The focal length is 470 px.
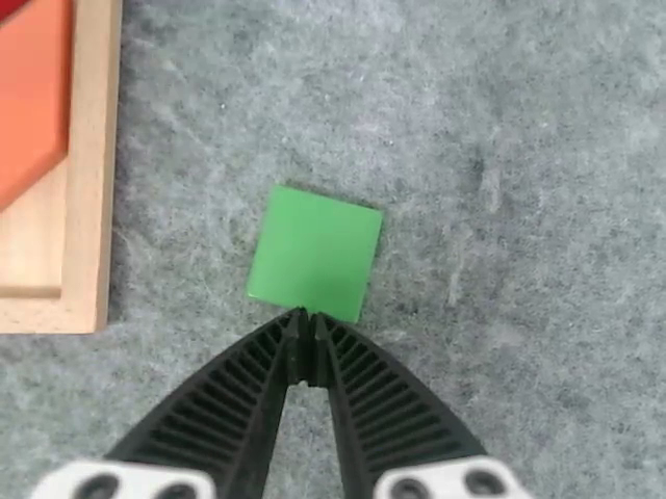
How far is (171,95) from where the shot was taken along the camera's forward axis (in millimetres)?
145

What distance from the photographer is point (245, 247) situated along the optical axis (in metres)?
0.146

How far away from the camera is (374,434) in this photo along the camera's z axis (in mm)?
89

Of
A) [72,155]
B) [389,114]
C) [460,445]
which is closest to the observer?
[460,445]

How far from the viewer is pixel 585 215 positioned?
16.4 centimetres

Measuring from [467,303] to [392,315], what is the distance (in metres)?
0.026

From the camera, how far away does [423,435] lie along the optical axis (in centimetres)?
8.8

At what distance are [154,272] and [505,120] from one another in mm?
124

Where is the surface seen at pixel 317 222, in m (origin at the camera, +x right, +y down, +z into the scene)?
(-0.003, -0.007, 0.146)

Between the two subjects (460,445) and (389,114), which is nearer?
(460,445)

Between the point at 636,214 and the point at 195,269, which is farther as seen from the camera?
the point at 636,214

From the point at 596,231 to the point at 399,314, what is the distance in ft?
0.249

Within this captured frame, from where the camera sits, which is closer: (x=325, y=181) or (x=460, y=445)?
(x=460, y=445)

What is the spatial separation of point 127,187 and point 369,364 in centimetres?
8.9

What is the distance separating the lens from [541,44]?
0.539 ft

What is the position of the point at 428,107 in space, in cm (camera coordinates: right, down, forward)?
(3.3, -4.5, 15.7)

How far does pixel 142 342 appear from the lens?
0.140 m

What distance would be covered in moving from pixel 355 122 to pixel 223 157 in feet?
0.144

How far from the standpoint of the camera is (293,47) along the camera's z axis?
15.2 cm

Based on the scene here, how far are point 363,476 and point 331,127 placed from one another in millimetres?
106

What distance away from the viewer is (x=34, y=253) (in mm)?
133

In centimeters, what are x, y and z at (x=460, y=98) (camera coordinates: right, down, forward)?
(4.4, -4.9, 15.9)

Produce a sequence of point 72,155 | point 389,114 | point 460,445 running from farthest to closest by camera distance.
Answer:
point 389,114, point 72,155, point 460,445
